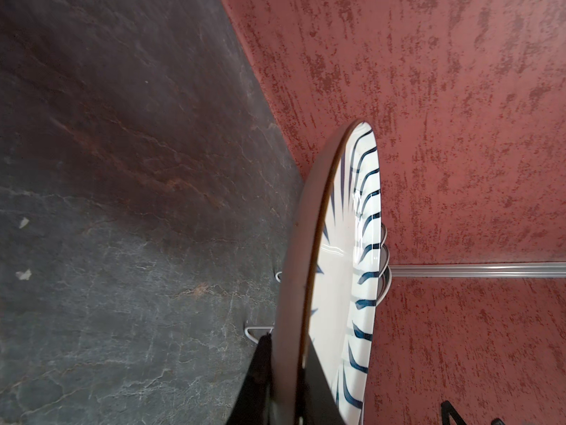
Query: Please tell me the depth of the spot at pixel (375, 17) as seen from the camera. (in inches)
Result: 13.8 in
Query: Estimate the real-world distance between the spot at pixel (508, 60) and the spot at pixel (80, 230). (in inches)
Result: 22.3 in
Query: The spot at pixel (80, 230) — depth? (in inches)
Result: 6.7 in
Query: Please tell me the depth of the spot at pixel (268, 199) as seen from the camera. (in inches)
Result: 17.1 in
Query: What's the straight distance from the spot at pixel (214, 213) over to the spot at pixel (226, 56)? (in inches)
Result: 8.7 in
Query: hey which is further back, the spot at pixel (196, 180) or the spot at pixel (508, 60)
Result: The spot at pixel (508, 60)
